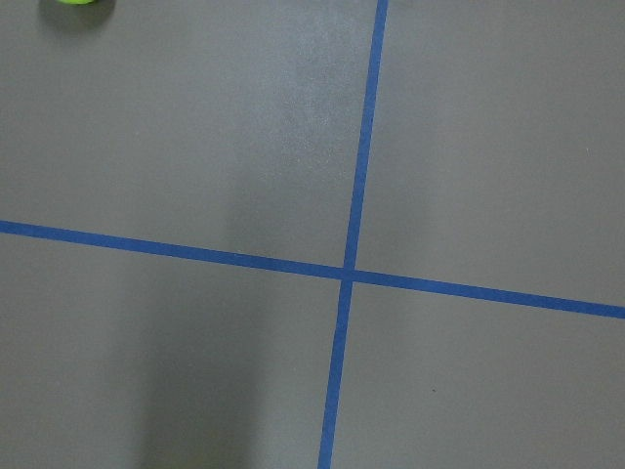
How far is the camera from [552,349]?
0.381 m

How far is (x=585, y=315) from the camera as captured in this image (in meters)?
0.387

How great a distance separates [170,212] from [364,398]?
22.2 centimetres

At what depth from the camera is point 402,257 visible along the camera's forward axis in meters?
0.385

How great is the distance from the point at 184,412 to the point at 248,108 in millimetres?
259

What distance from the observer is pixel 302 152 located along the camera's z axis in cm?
39.4

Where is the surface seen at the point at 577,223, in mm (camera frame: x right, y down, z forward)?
(233, -9, 396)

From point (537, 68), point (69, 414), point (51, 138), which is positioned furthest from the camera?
point (537, 68)

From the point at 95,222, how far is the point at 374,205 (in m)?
0.236

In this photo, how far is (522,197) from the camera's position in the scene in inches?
15.60

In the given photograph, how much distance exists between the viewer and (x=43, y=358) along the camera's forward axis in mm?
359

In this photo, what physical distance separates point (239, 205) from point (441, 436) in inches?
9.92

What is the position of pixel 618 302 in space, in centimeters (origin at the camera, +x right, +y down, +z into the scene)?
(26.5, 5.9, 38.9)

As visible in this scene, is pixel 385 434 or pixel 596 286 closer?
pixel 385 434

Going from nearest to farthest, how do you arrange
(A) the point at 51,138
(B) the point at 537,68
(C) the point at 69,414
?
(C) the point at 69,414 < (A) the point at 51,138 < (B) the point at 537,68

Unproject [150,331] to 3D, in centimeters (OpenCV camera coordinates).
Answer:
(-13.0, 7.9, 36.7)

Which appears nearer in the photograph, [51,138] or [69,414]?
[69,414]

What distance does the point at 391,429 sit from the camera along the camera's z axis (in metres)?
0.365

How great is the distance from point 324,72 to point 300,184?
0.105 metres

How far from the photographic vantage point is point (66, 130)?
38.8 cm

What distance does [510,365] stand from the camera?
378 millimetres

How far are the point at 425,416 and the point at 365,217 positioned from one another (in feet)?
0.560

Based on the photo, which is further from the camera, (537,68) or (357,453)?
(537,68)
